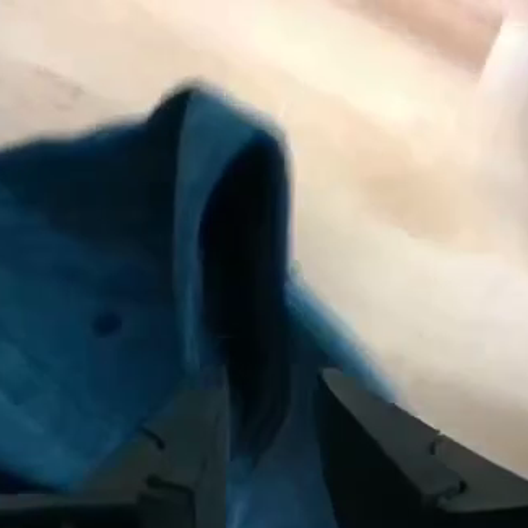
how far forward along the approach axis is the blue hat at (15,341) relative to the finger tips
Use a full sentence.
The axial distance from the jaws to the blue hat at (15,341) is 7.0 centimetres.

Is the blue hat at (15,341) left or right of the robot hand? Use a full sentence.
The side of the gripper that the blue hat at (15,341) is on is the left.

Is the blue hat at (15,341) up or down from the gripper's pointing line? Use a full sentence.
In the gripper frame, the vertical direction toward the blue hat at (15,341) is down.

